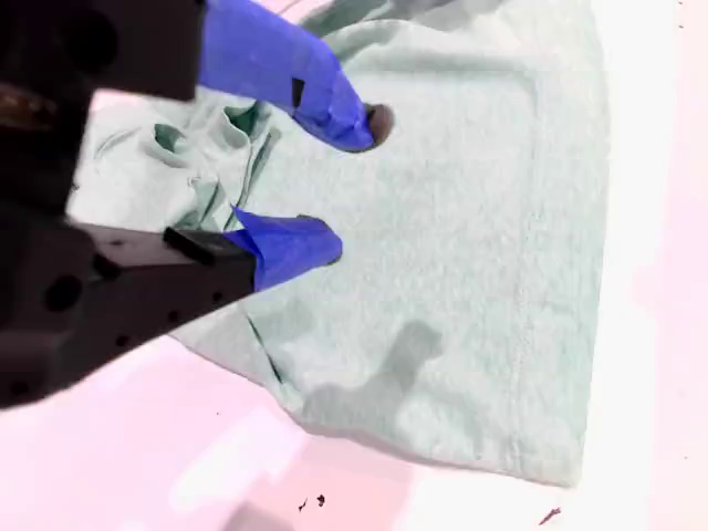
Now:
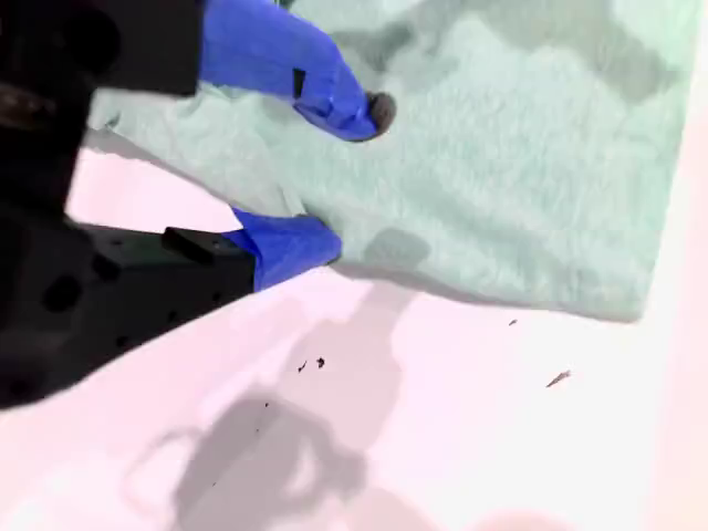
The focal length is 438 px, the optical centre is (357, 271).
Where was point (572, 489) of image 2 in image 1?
out of view
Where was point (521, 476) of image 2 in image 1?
out of view
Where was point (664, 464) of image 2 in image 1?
out of view
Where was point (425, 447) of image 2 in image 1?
out of view
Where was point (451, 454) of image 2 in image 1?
out of view
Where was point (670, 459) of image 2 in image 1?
out of view
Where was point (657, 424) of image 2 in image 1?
out of view
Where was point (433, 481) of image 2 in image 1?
out of view
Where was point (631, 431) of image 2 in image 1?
out of view
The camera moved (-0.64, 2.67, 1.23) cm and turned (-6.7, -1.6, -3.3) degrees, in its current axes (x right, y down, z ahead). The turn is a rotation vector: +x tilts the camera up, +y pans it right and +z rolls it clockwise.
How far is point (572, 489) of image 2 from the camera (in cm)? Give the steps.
Match in image 1: out of view, so can't triangulate
Depth by eye ≈ 9.3 cm
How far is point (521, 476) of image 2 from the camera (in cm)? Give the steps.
Match in image 1: out of view, so can't triangulate
Depth by eye ≈ 9.8 cm
